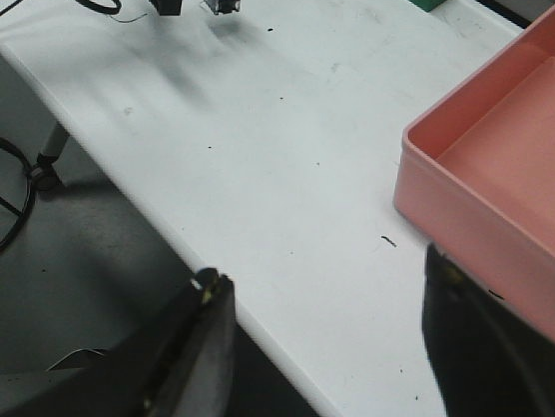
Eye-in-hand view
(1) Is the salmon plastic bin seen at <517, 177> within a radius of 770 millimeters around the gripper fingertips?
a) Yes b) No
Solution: a
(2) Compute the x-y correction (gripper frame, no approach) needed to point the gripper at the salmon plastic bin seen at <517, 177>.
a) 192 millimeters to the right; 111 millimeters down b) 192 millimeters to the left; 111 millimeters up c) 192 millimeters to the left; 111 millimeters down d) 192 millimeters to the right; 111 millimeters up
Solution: a
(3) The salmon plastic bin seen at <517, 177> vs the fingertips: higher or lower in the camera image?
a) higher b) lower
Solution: a
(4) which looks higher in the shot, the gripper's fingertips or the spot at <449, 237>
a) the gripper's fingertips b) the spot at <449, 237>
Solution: b
